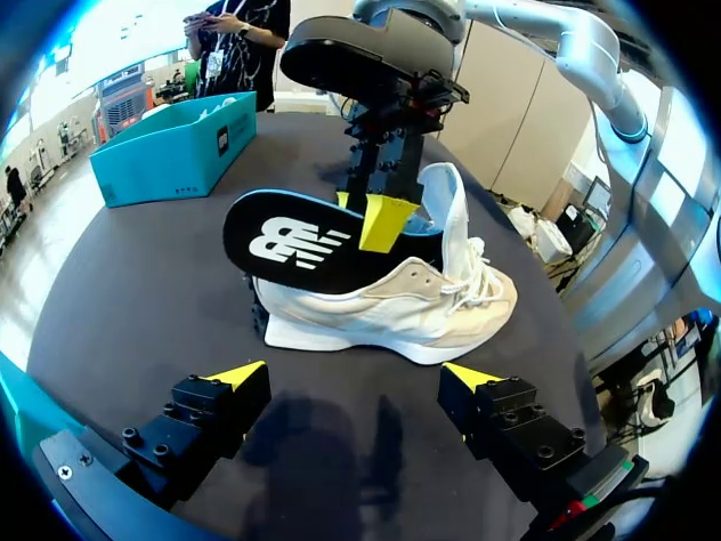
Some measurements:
Of the shoe at (x=393, y=309) and the insole at (x=291, y=240), the one in front from the camera's view is the insole.
Comparing how far the surface at (x=508, y=345) and the surface at (x=524, y=128) are from the camera, the farther is the surface at (x=524, y=128).
The camera sees the surface at (x=484, y=184) at a depth of 2.242 metres.
The surface at (x=525, y=319) appears at a camera distance of 0.295 metres.
The distance between the lens and the surface at (x=399, y=296) is 0.179 metres.
The surface at (x=484, y=184) and the shoe at (x=393, y=309) sit about 2.621 metres from each other.
Of the pair the surface at (x=173, y=331) and the surface at (x=151, y=244), the one farther out is the surface at (x=151, y=244).
